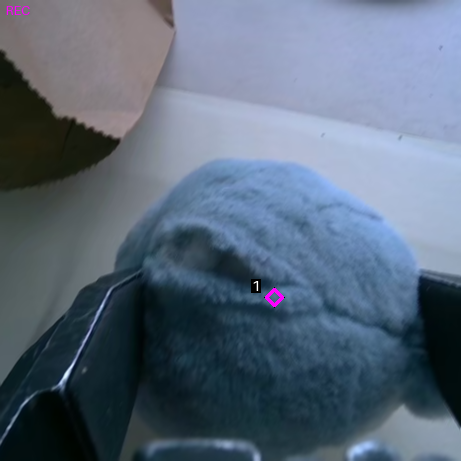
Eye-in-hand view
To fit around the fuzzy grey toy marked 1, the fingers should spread 61 mm.
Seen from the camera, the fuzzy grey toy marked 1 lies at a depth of 75 mm.
